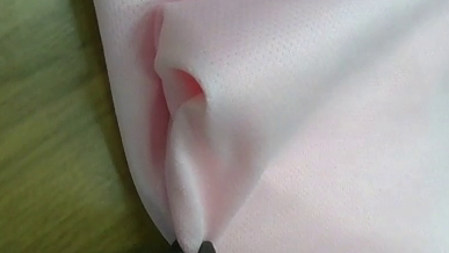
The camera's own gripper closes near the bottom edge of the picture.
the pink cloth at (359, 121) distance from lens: 16.3 cm
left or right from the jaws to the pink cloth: Right
